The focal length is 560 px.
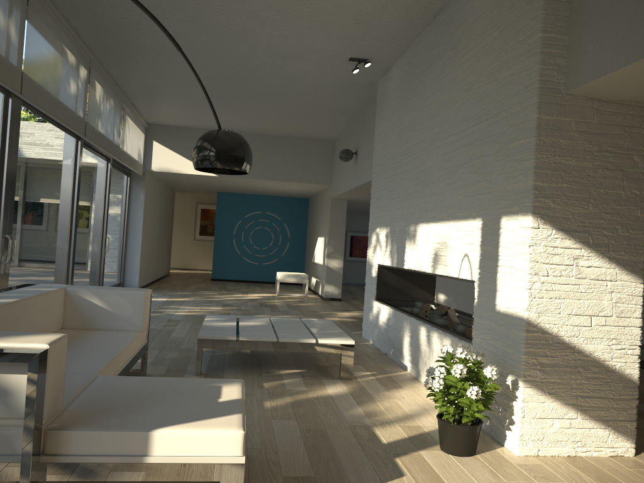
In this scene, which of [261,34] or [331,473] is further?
[261,34]

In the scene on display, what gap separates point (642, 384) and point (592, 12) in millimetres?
3551

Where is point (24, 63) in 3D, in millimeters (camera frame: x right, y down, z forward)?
(-2393, -1378, 4492)

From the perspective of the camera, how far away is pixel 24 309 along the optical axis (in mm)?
3069

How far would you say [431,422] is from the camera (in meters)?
3.45

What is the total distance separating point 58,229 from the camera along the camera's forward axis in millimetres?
5812

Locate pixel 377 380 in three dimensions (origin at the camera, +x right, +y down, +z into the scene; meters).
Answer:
(0.44, 1.17, 4.46)

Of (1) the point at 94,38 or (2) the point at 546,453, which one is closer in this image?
(2) the point at 546,453

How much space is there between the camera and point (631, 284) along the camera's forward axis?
10.1 ft

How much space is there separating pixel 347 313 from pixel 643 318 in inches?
160

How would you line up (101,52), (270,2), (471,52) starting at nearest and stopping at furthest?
(471,52) < (270,2) < (101,52)

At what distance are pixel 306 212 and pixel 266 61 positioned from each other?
7962mm

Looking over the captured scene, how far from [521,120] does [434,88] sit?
163cm

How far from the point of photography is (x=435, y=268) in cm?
436

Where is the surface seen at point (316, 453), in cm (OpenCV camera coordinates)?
(-3, 111, 281)

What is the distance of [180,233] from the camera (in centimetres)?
1731

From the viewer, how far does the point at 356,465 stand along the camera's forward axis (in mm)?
2689

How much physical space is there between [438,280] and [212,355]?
5906mm

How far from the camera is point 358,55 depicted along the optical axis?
229 inches

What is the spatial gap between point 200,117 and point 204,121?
28cm

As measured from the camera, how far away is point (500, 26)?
348cm

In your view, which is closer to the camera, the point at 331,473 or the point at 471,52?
the point at 331,473

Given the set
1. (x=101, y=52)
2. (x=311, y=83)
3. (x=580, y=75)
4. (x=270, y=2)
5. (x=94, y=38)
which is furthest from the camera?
(x=311, y=83)
